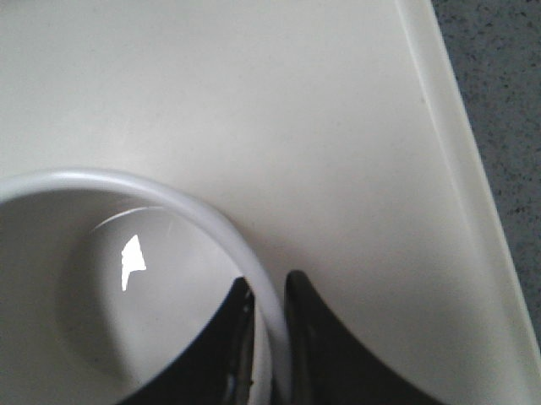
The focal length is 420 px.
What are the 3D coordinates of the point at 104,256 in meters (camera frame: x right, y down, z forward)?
(-0.067, 0.026, 0.171)

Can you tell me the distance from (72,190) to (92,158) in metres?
0.053

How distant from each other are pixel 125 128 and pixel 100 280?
0.211 ft

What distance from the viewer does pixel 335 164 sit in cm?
18.4

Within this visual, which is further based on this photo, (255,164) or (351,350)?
(255,164)

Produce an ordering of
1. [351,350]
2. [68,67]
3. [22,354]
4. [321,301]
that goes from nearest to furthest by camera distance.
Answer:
1. [351,350]
2. [321,301]
3. [22,354]
4. [68,67]

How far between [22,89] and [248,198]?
10.5 cm

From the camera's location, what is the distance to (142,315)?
6.79 inches

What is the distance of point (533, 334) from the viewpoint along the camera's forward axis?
7.11 inches

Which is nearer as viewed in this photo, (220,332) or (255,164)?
(220,332)

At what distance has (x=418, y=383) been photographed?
184 millimetres

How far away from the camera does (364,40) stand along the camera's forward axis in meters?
0.186

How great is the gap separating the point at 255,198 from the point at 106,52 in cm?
8.9

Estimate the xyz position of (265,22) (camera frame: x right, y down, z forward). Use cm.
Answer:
(-0.1, -7.5, 18.4)

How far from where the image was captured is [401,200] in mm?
186

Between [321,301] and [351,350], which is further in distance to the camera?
[321,301]

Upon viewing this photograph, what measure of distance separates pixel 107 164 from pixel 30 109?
39 millimetres

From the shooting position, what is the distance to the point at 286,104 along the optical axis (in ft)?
0.602

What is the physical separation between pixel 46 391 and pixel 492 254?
0.184 meters

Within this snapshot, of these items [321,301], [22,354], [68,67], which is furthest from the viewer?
[68,67]

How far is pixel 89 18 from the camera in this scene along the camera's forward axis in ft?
0.586

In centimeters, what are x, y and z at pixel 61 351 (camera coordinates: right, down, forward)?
(-7.9, 6.1, 16.1)

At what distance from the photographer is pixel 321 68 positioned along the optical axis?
7.28 inches
